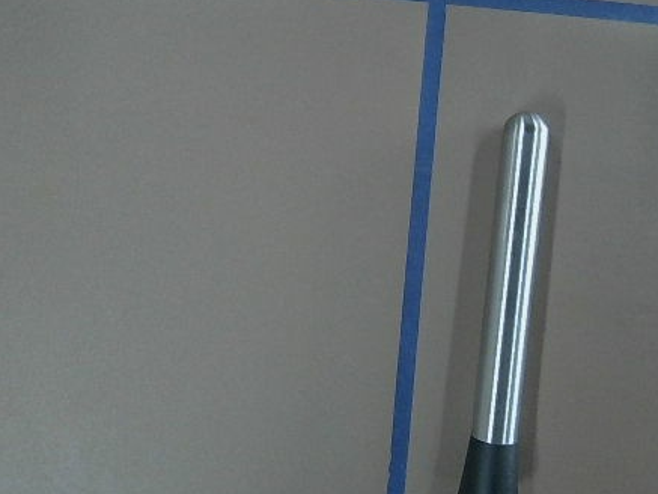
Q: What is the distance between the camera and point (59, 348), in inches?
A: That's 15.3 in.
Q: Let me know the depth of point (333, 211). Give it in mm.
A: It's about 377 mm away.
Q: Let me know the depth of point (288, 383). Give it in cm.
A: The camera is 38.4 cm from point (288, 383).
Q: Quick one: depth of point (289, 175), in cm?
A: About 37.6 cm from the camera.
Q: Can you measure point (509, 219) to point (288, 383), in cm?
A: I'd say 14.8 cm.
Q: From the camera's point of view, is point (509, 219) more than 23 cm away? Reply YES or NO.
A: YES
